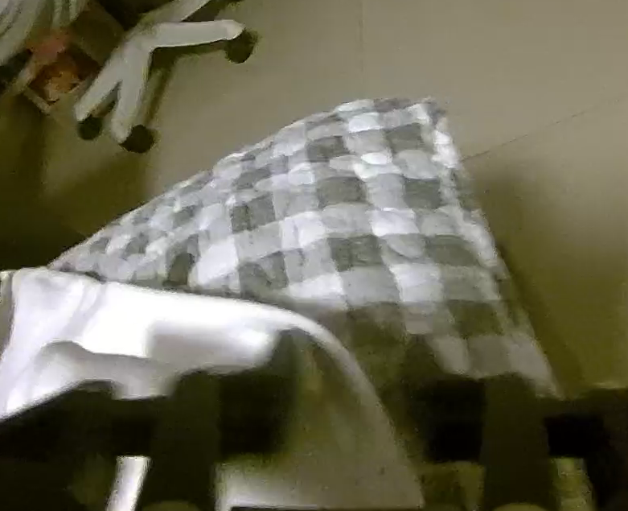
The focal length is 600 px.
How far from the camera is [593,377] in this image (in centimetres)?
50.1

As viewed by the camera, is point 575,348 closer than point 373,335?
No

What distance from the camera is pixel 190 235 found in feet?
0.78

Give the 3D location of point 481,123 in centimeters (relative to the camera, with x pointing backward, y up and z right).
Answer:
(-74.1, 17.0, 21.7)

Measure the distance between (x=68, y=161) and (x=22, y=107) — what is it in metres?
0.44

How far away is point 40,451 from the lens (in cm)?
7.5

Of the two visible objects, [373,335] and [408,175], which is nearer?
[373,335]

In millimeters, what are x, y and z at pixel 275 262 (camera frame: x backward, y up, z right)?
(-212, -3, -14)

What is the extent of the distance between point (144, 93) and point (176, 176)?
406 millimetres

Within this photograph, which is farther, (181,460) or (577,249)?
(577,249)

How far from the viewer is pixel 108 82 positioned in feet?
4.35

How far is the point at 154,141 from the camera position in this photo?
1205 mm

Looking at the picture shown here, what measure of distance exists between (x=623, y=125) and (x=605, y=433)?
65.0cm

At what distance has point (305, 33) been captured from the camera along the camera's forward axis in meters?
1.10

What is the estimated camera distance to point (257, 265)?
214 mm

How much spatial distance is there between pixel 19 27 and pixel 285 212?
0.99m

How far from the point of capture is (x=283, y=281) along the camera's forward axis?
0.21 meters

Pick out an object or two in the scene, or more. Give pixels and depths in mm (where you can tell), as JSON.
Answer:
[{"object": "checked cover", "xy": [343, 215], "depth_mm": 220}, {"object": "garment", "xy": [118, 335]}]
